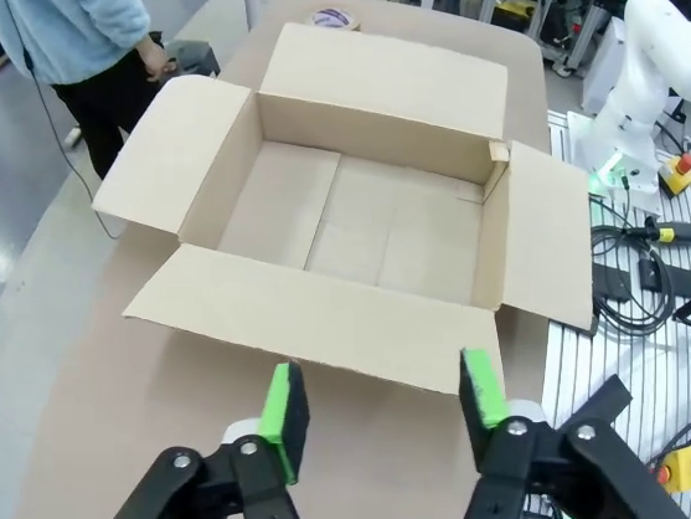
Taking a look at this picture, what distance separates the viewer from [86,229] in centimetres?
160.3

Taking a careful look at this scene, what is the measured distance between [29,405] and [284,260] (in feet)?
4.490

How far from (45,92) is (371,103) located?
2.327 m

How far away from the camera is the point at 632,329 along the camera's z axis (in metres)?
0.675

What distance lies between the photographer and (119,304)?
1.763 ft

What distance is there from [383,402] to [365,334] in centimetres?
13.4

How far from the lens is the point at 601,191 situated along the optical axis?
837mm

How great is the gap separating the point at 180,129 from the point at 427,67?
358 millimetres

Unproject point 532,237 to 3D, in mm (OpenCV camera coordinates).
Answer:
(217, -25, 489)

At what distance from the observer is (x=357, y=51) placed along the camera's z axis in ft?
1.995

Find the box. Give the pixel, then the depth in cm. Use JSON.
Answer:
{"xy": [365, 212], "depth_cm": 61.7}

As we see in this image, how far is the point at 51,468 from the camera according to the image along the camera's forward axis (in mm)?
430

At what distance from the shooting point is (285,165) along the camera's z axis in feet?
2.141

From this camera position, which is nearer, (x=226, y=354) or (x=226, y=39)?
(x=226, y=354)

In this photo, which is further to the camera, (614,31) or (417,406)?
(614,31)

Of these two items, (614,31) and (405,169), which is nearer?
(405,169)

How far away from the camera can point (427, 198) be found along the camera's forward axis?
0.633 meters

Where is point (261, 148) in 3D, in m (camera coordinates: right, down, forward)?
(-0.129, -0.169, 0.665)
